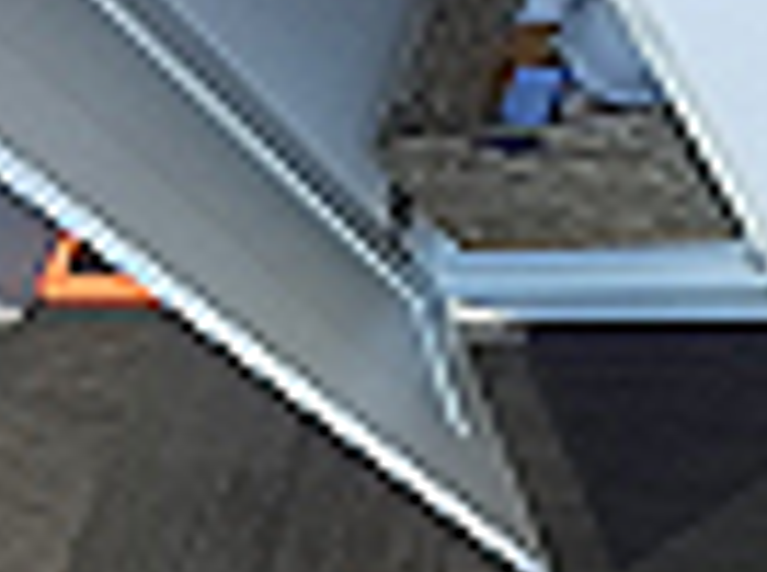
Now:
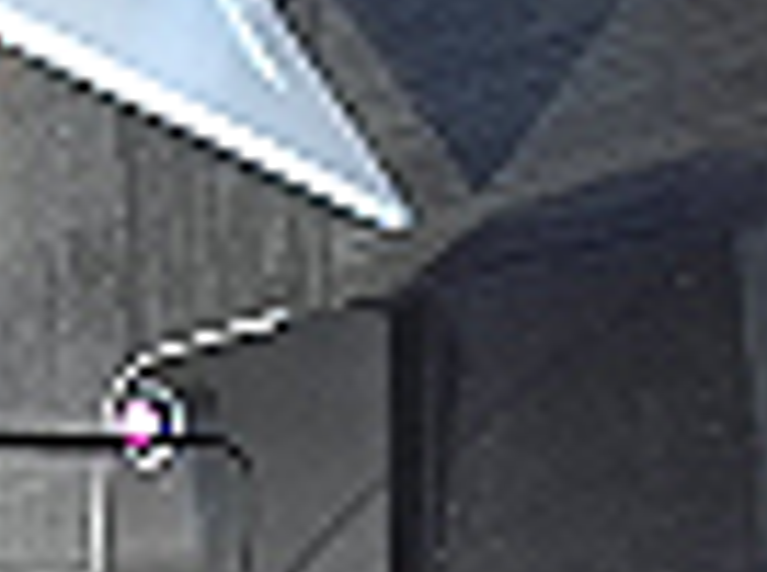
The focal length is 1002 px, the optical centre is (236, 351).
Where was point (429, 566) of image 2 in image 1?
out of view
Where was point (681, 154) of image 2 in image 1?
out of view
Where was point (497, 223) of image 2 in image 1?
out of view
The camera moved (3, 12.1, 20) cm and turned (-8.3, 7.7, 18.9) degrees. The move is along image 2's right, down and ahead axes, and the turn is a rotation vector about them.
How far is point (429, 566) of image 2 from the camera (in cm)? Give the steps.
Match in image 1: out of view, so can't triangulate
Depth ≈ 56.1 cm
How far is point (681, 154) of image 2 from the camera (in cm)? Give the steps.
Match in image 1: out of view, so can't triangulate
Depth ≈ 76.9 cm
